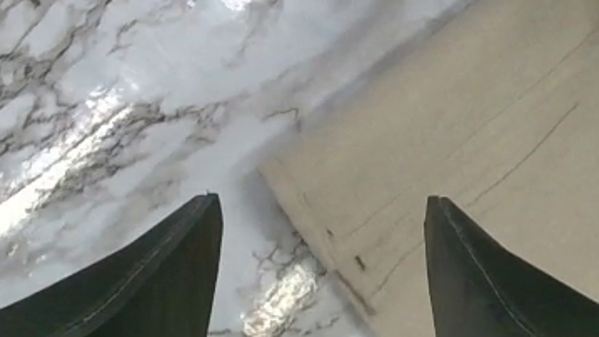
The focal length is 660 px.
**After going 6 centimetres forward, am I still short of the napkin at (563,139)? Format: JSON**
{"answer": true}

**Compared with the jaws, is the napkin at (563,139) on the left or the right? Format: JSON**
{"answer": "right"}

